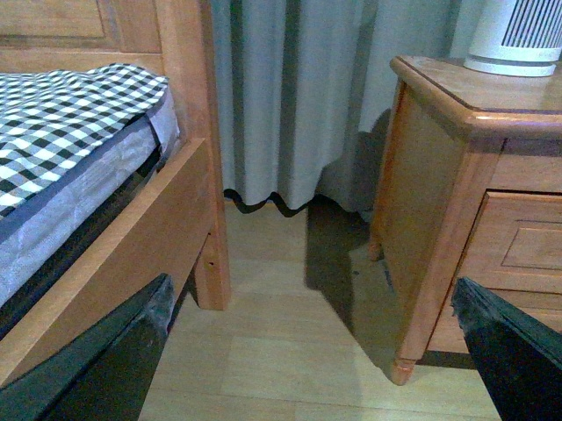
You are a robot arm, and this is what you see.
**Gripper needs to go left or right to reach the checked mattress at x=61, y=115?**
left

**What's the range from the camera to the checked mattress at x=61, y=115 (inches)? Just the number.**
12.9

